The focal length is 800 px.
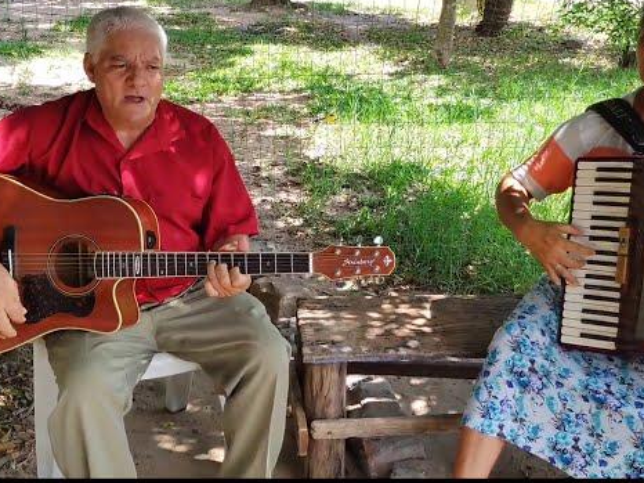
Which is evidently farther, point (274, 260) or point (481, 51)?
point (481, 51)

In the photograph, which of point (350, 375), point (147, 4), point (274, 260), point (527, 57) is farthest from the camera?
point (147, 4)

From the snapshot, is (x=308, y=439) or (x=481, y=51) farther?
(x=481, y=51)

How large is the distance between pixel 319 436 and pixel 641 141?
4.75 feet

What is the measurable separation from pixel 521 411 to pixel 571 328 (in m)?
0.31

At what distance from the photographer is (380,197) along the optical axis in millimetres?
5444

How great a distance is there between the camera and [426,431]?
2.81m

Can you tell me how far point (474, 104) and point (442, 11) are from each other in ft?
6.34

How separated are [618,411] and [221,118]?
4.87 metres

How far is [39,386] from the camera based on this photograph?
268 centimetres

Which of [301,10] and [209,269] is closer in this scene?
[209,269]

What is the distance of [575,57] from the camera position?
907 centimetres

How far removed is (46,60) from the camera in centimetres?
810

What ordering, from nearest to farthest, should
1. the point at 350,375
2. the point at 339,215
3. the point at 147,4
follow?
1. the point at 350,375
2. the point at 339,215
3. the point at 147,4

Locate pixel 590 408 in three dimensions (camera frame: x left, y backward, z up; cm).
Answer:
(-83, -249, -52)

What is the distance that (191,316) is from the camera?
109 inches

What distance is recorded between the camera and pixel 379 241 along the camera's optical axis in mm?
2513

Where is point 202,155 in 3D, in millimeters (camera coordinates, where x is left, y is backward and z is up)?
(418, -2811, 300)

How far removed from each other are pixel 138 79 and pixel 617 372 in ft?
5.94

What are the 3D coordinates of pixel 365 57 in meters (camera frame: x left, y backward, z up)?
(-0.45, -8.23, 1.89)

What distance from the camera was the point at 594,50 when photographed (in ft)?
31.2

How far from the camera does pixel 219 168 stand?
2.83m

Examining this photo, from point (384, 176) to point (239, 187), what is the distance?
9.48ft
